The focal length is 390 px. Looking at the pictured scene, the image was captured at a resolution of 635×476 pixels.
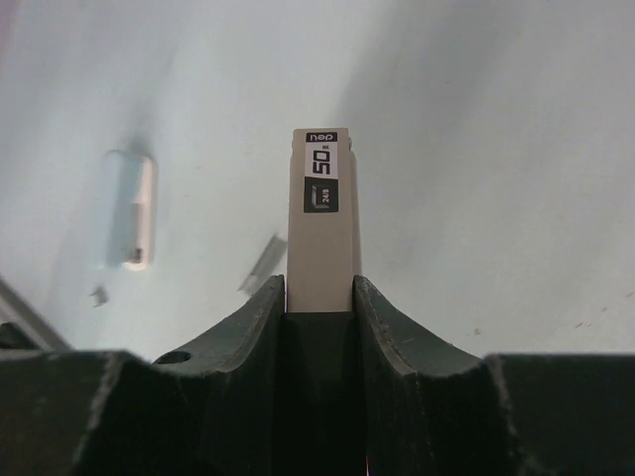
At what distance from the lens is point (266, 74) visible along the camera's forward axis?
0.31 metres

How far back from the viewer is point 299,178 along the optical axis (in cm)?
15.6

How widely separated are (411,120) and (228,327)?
214mm

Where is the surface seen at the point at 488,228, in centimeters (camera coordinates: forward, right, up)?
(24.3, 10.5, 0.8)

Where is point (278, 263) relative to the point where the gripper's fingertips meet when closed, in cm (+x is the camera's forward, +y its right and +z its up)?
(15.7, -3.3, -0.1)

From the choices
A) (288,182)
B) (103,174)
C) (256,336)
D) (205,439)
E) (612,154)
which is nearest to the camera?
(205,439)

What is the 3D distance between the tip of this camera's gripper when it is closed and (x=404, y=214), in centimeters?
13.4

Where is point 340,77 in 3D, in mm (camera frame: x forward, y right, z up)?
(282, 14, 119)

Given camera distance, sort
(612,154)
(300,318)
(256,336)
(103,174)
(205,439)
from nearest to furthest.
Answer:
(205,439) → (256,336) → (300,318) → (612,154) → (103,174)

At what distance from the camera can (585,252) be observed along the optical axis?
8.73 inches

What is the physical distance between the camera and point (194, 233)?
1.118 ft

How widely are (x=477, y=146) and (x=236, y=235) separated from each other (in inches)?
7.66

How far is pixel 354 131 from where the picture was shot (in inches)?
10.97

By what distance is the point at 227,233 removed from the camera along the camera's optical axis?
1.071 ft

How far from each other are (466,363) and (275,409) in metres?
0.06

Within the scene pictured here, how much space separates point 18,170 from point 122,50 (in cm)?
20.3

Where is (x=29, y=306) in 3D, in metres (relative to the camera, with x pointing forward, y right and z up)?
(0.440, -0.336, -0.076)

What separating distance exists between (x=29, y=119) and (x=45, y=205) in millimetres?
103

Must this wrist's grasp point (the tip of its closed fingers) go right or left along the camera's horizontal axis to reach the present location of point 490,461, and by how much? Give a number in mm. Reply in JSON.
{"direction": "right", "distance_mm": 16}

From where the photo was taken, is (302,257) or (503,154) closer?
(302,257)

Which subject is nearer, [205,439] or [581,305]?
[205,439]

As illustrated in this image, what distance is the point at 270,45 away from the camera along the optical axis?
307mm

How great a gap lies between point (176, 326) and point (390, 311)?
0.974 feet

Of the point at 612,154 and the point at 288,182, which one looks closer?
the point at 612,154

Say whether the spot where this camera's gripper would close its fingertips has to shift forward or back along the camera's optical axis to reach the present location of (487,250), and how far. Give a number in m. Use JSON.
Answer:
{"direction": "forward", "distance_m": 0.094}

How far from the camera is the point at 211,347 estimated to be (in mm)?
81

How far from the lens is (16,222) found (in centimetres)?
44.9
